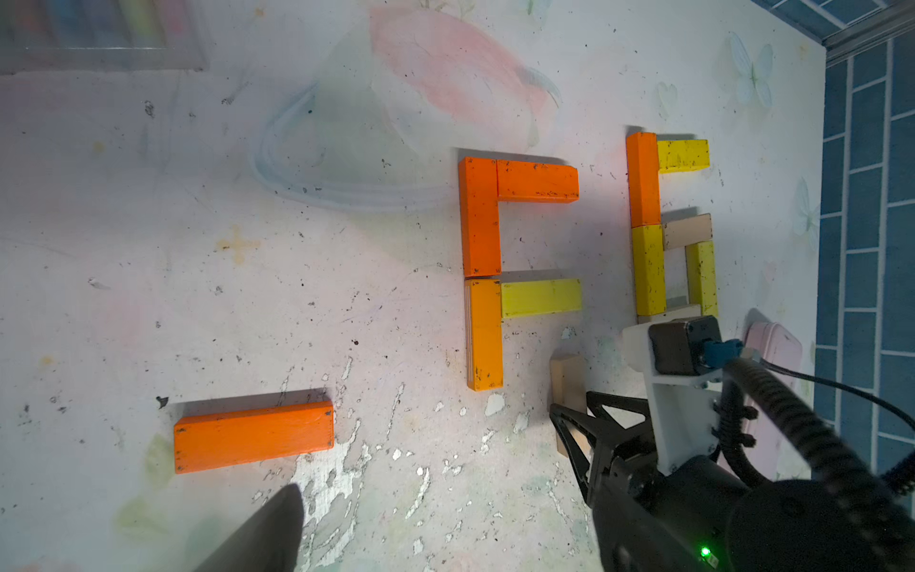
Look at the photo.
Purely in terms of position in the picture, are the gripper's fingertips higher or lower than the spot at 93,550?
Higher
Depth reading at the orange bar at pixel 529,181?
~27.7 centimeters
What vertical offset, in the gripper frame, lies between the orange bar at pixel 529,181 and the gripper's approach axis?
Up 5.3 centimeters
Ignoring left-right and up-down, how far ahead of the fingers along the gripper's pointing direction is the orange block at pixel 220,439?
~8.0 centimeters
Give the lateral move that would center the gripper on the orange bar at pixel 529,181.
Right 7.1 centimeters
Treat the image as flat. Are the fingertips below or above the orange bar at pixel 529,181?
Below
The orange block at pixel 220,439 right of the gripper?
No
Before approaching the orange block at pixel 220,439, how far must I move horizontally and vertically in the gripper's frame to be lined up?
Left 14.0 centimeters; down 6.9 centimeters
